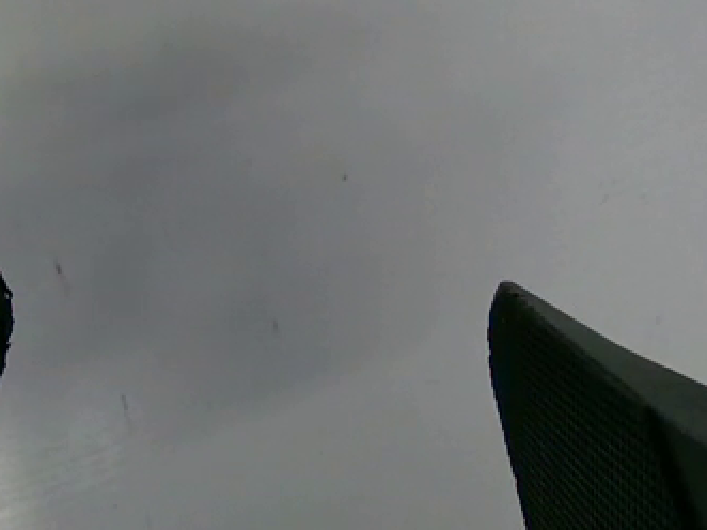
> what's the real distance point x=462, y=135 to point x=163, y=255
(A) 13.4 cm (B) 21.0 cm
A
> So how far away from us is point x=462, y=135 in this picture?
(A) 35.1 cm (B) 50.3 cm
A
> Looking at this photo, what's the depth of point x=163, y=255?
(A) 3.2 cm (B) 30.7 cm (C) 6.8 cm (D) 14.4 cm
B
